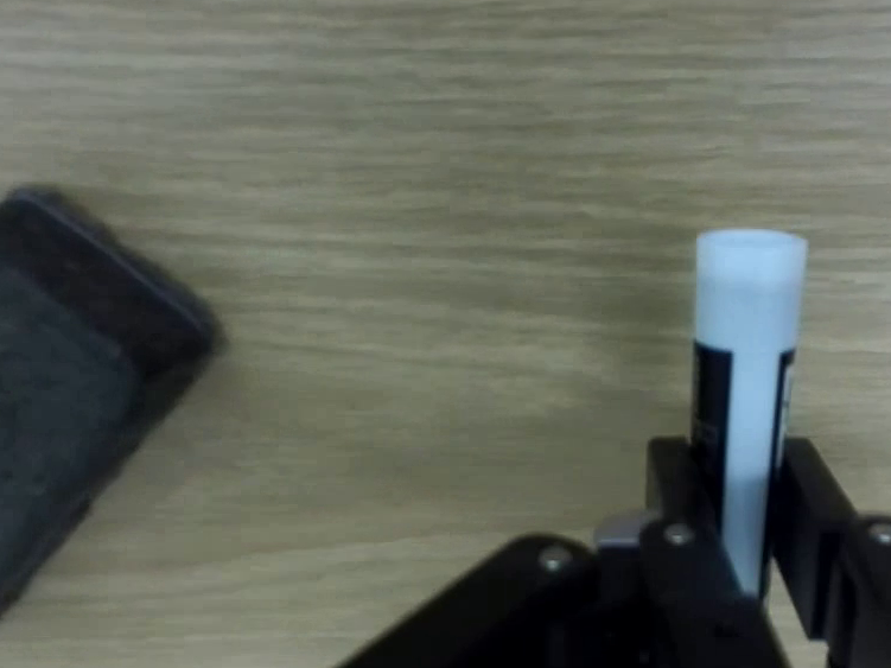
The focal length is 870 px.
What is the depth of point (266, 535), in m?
0.222
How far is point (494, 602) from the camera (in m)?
0.109
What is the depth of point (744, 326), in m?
0.148
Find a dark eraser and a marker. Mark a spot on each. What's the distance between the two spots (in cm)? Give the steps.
Dark eraser: at (38, 350), depth ≈ 17.2 cm
Marker: at (750, 261), depth ≈ 14.5 cm
Difference in the image plane ≈ 13.6 cm
Depth difference = 17.2 - 14.5 = 2.7 cm
Straight-line distance = √(difference in the image plane² + depth difference²) = √(13.6² + 2.7²) = 13.9 cm
